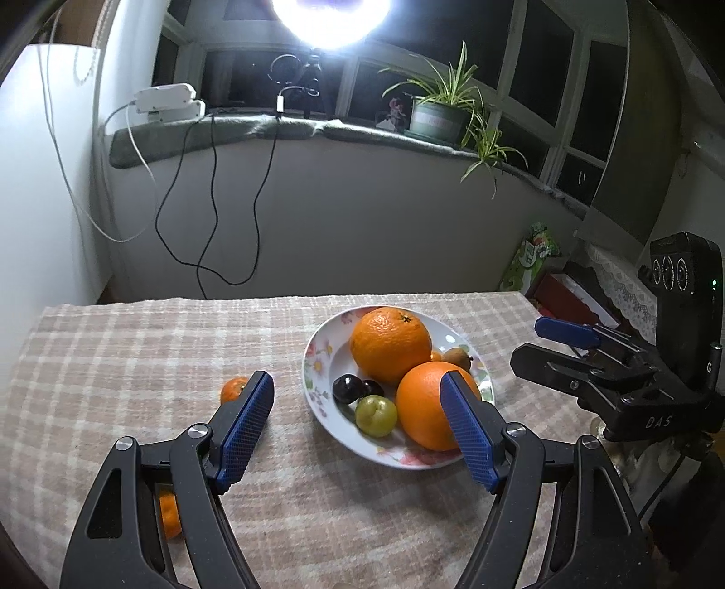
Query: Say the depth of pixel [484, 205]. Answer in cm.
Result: 68.3 cm
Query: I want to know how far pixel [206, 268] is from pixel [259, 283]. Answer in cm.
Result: 13.6 cm
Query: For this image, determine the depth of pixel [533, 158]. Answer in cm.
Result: 150.4 cm
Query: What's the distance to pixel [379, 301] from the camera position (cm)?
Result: 36.7 cm
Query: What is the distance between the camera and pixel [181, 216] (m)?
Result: 0.448 m
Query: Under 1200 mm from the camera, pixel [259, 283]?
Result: yes
